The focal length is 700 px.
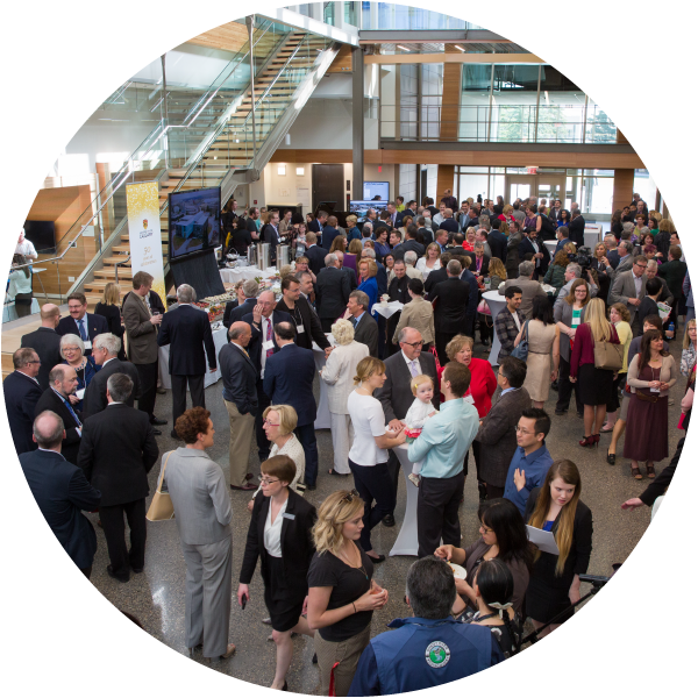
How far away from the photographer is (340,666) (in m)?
3.13

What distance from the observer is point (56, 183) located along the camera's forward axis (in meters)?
10.8

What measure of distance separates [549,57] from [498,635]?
260cm

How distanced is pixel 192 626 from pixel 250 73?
508 inches

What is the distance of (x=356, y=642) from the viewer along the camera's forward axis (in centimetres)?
312

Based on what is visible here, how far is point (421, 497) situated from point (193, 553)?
1410 mm

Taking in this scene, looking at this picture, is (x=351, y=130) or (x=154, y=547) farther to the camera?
(x=351, y=130)

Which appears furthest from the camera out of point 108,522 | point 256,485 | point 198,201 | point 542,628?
point 198,201

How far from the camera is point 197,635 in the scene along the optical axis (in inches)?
154

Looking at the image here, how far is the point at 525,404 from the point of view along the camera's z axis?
4.70 meters

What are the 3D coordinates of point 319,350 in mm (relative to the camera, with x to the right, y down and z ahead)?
(-305, 18, 7199)

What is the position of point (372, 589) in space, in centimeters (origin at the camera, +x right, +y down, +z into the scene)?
(10, 106, 308)

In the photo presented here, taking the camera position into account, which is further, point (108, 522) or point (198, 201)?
point (198, 201)

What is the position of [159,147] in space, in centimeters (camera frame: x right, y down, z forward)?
(-327, -350, 1212)

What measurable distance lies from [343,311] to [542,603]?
18.2 feet

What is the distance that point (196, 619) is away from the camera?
154 inches

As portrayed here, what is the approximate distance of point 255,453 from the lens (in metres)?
6.75

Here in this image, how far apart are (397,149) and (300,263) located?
12.8 m

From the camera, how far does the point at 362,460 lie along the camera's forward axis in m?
4.52

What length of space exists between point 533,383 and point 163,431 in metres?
3.73

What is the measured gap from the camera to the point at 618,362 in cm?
645

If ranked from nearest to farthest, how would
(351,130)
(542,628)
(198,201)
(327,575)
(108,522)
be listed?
(327,575) → (542,628) → (108,522) → (198,201) → (351,130)

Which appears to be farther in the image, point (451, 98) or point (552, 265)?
point (451, 98)
